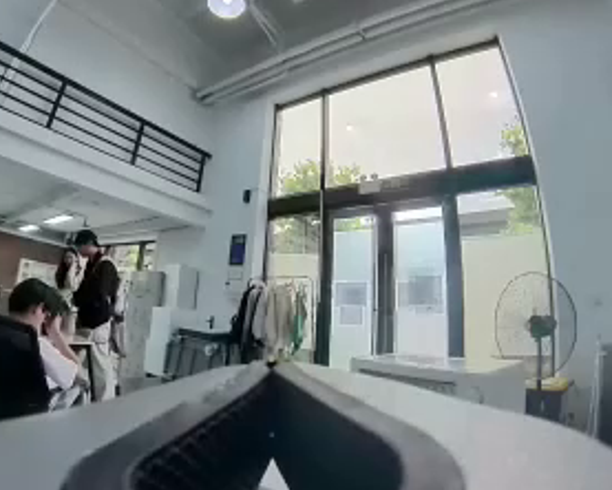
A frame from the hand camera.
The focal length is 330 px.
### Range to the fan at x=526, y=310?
2.62 m

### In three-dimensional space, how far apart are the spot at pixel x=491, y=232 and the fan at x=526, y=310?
1.03 m

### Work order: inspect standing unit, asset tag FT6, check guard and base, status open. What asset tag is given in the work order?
The asset tag is FT6.

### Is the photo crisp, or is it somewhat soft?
It is somewhat soft, with fine details smeared.

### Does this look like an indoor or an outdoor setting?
It looks like an indoor space with a high ceiling and a railed upper level.

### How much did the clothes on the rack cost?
The photo can't show what the clothes cost.

